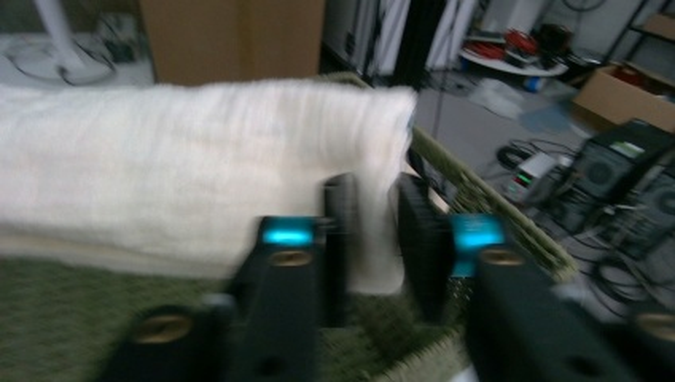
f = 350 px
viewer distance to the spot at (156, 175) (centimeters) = 13.4
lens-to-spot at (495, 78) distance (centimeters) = 242.9
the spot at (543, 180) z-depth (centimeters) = 137.6
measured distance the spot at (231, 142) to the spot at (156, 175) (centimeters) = 3.2
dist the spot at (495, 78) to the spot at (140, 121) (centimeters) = 268.9
